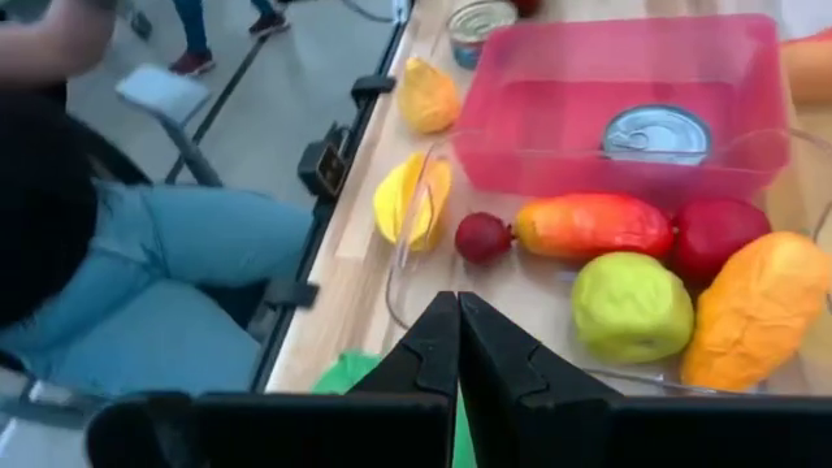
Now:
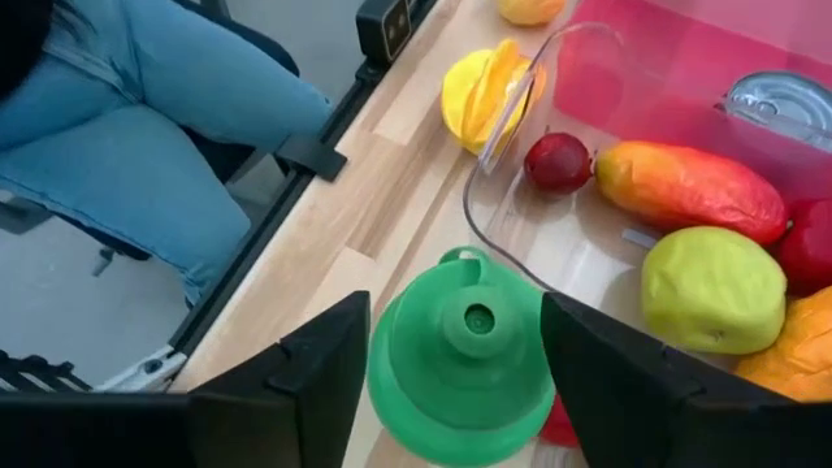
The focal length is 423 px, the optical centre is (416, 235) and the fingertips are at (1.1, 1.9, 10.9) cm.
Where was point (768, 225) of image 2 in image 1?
[656, 237]
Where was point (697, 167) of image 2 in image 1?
[585, 208]
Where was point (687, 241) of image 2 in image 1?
[590, 272]
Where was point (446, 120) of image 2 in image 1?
[383, 231]
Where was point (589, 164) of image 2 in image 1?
[508, 229]
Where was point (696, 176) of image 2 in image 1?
[586, 216]
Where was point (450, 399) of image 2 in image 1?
out of view
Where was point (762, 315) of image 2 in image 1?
[662, 317]
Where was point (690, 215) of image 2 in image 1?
[594, 248]
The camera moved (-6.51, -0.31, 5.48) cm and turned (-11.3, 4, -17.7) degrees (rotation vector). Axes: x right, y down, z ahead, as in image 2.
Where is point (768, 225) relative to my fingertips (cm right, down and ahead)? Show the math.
Match in image 1: (656, 237)
Lens distortion: small
Corrected for the turn = (656, 237) rotated by (11.3, -4, 17.7) degrees = (620, 222)
Shift in x = 620 - 768 = -148 px
Pixels from centre = 620 - 416 = 204 px
Depth = (focal length × move right - pixels from centre × move ahead) / shift = (423 × (-6.51) - 204 × 5.48) / (-148) = (-2753.73 - 1117.92) / (-148) = -3871.65 / (-148) = 26.2 cm
Right of the camera ≈ 22.2 cm
Down from the camera ≈ -0.6 cm
From the fingertips = (right, down, depth) - fingertips = (22.2, -0.6, 26.2) - (1.1, 1.9, 10.9) = (21.1, -2.5, 15.3) cm
Between the fingers? no
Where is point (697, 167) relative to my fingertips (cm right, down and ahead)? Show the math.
Match in image 1: (585, 208)
Lens distortion: small
Corrected for the turn = (585, 208) rotated by (11.3, -4, 17.7) degrees = (568, 174)
Shift in x = 568 - 697 = -129 px
Pixels from centre = 568 - 416 = 152 px
Depth = (focal length × move right - pixels from centre × move ahead) / shift = (423 × (-6.51) - 152 × 5.48) / (-129) = (-2753.73 - 832.96) / (-129) = -3586.69 / (-129) = 27.8 cm
Right of the camera ≈ 18.7 cm
Down from the camera ≈ -4.5 cm
From the fingertips = (right, down, depth) - fingertips = (18.7, -4.5, 27.8) - (1.1, 1.9, 10.9) = (17.6, -6.4, 16.9) cm
Between the fingers? no
